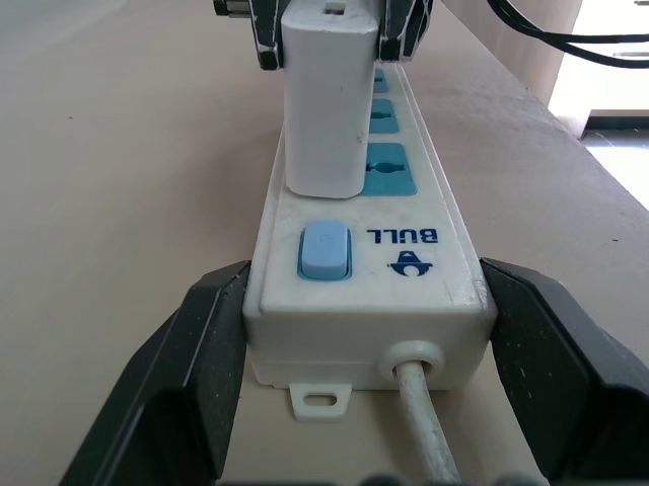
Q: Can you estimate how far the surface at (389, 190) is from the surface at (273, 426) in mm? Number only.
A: 74
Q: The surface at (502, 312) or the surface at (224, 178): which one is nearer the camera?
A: surface at (502, 312)
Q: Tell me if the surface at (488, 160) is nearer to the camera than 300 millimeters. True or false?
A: true
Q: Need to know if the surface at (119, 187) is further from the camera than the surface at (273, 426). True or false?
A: true
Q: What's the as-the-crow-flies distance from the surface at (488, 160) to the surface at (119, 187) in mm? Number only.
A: 179
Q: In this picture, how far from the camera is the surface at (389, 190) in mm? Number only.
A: 122
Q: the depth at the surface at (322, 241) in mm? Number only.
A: 99
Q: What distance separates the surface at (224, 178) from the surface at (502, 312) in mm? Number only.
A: 141
